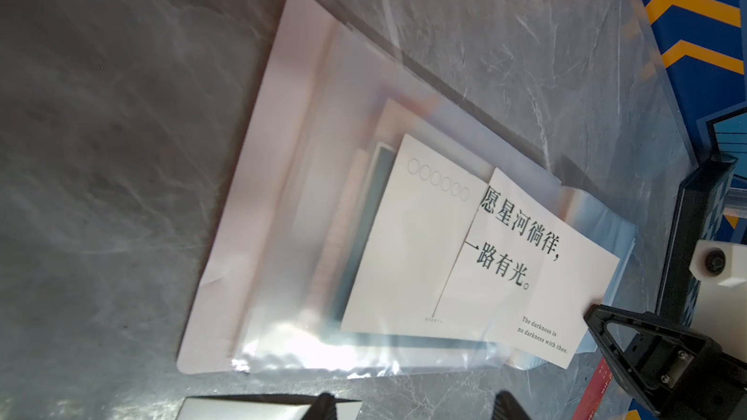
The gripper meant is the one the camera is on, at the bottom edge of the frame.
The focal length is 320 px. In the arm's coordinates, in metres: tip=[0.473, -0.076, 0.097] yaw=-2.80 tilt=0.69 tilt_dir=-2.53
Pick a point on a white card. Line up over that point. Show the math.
White card: pixel (432, 195)
Where the gripper would land: (318, 303)
Offset right in the picture ≈ 0.058 m
Offset up in the picture ≈ 0.044 m
Picture right, in the arm's axes = (cos(yaw), sin(yaw)) = (cos(-2.80), sin(-2.80)) = (-0.942, -0.335)
Picture up, in the arm's axes = (-sin(yaw), cos(yaw)) = (0.335, -0.942)
Move = offset right · picture right + offset up · picture up = 0.058 · (-0.942, -0.335) + 0.044 · (0.335, -0.942) = (-0.040, -0.061) m
New position = tip + move = (0.473, -0.076) + (-0.040, -0.061) = (0.433, -0.137) m
Distance to move = √((-0.040)² + (-0.061)²) = 0.073 m
Lined up before moving (within 0.02 m)? 0.073 ≥ 0.02, so no
